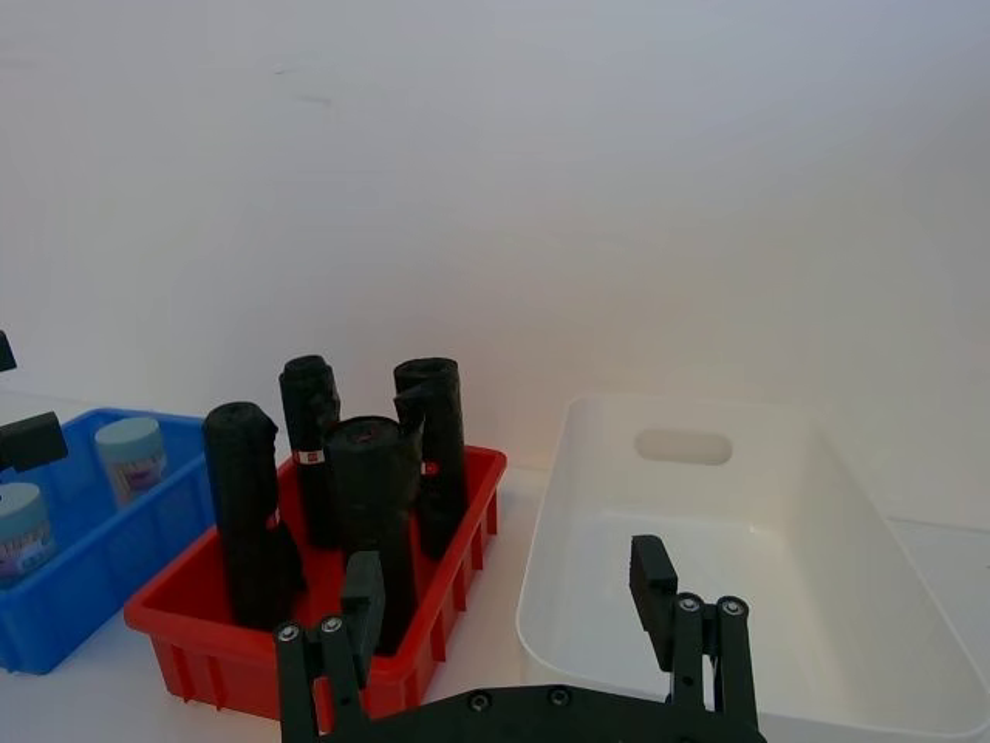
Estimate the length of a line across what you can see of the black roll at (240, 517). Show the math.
Physical size ≈ 3.7 cm
Opposite edges: (216, 522), (277, 511)
Size in pixels = √((277 - 216)² + (522 - 511)²) = 62 px
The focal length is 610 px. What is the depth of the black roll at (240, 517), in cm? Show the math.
Distance = focal length · physical size / size in pixels = 610 · 3.7 / 62 = 36.4 cm
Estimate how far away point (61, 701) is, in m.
0.376
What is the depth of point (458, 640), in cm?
42.3
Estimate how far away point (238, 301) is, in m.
0.652
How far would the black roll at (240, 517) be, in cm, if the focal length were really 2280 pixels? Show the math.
Distance = focal length · physical size / size in pixels = 2280 · 3.7 / 62 = 136.1 cm
